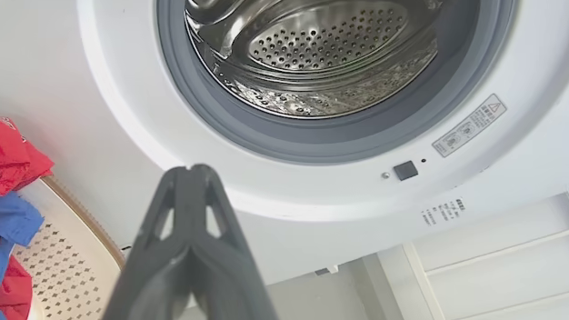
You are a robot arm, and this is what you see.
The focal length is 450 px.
estimated depth of the surface at 451,120: 0.520 m
measured distance the surface at 264,197 to the surface at 81,288: 0.260 m
depth reading for the surface at 264,197: 0.584 m
depth reading for the surface at 374,218: 0.578 m
the surface at 374,218 / the surface at 364,192 distance: 0.035 m
farther of the surface at 541,117 and the surface at 364,192: the surface at 364,192
